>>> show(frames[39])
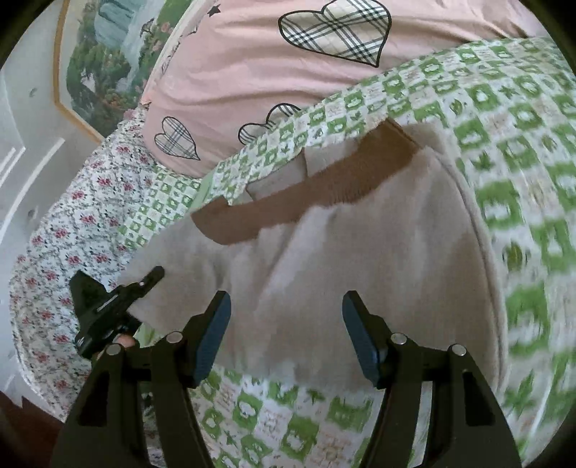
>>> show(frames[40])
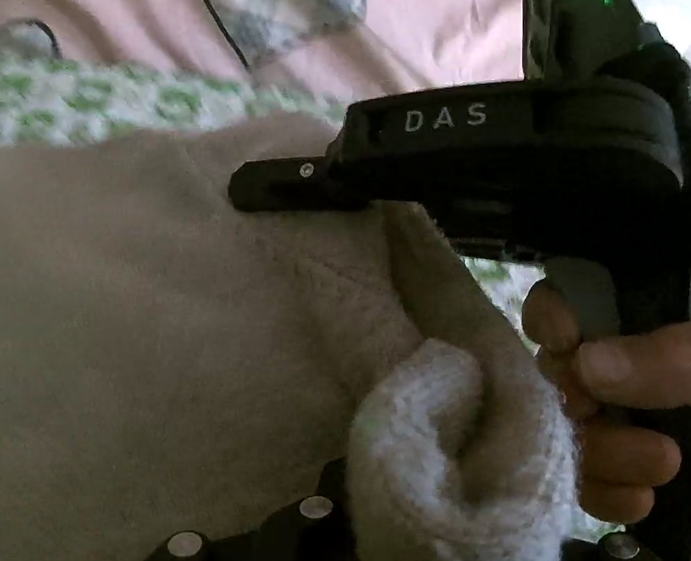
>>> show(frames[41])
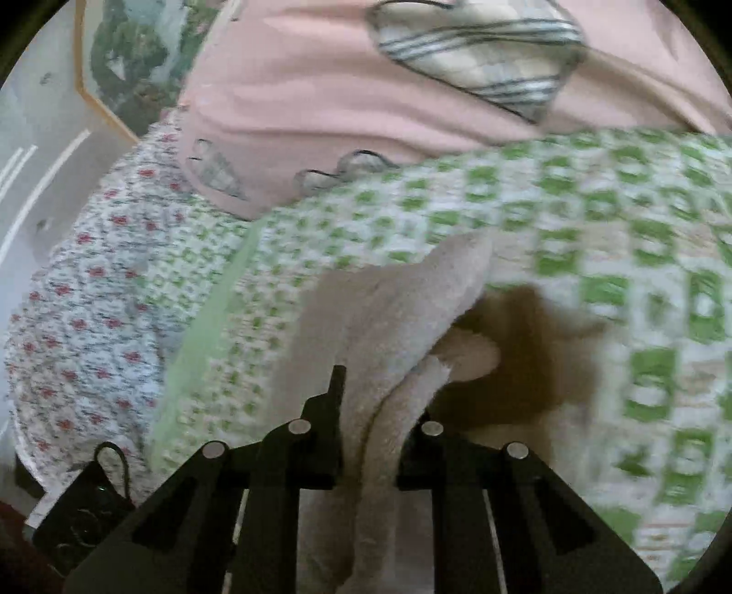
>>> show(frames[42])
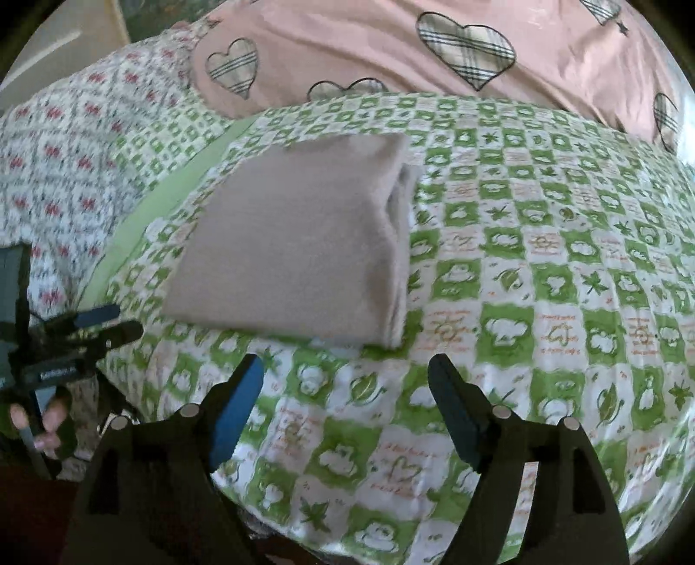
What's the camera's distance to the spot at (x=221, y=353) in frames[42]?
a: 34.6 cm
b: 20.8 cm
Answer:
b
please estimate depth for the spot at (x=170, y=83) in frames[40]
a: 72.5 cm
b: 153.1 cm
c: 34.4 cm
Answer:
c
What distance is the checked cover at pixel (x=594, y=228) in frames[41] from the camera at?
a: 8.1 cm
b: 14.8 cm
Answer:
b
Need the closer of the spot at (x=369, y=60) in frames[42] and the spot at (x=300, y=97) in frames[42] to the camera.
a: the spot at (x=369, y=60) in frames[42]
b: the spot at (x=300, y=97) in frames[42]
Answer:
a
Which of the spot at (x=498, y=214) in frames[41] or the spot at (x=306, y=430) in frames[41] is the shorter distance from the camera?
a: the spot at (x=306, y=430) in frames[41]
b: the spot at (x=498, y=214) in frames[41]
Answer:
a
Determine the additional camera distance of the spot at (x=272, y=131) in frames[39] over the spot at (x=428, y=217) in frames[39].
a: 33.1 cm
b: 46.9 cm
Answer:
a
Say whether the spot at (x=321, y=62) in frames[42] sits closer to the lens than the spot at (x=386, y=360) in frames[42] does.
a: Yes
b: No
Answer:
b
